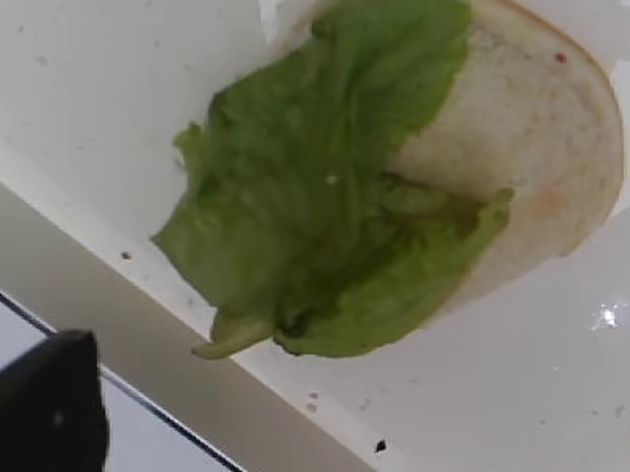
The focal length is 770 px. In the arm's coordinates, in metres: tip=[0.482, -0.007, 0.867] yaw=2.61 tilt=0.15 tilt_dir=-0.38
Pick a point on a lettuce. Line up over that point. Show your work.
Lettuce: at (323, 204)
Spot straight below the gripper: (411, 222)
Offset right in the picture ≈ -0.018 m
Offset up in the picture ≈ 0.005 m
Picture right, in the arm's axes = (cos(yaw), sin(yaw)) = (cos(2.61), sin(2.61)) = (-0.862, 0.507)
Picture up, in the arm's axes = (-sin(yaw), cos(yaw)) = (-0.507, -0.862)
Move = offset right × picture right + offset up × picture up = -0.018 × (-0.862, 0.507) + 0.005 × (-0.507, -0.862) = (0.013, -0.013) m
Target = tip + move = (0.482, -0.007) + (0.013, -0.013) = (0.495, -0.020) m
Length of the move = √(0.013² + (-0.013)²) = 0.018 m
Lined up before the move (within 0.02 m)? 0.018 < 0.02, so yes
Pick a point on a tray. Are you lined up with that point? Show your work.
Tray: at (51, 274)
Spot straight below the gripper: (411, 222)
Offset right in the picture ≈ -0.097 m
Offset up in the picture ≈ -0.030 m
Picture right, in the arm's axes = (cos(yaw), sin(yaw)) = (cos(2.61), sin(2.61)) = (-0.862, 0.507)
Picture up, in the arm's axes = (-sin(yaw), cos(yaw)) = (-0.507, -0.862)
Move = offset right × picture right + offset up × picture up = -0.097 × (-0.862, 0.507) + (-0.030) × (-0.507, -0.862) = (0.099, -0.023) m
Target = tip + move = (0.482, -0.007) + (0.099, -0.023) = (0.581, -0.030) m
Length of the move = √(0.099² + (-0.023)²) = 0.102 m
Lined up (within 0.02 m)? 0.102 ≥ 0.02, so no
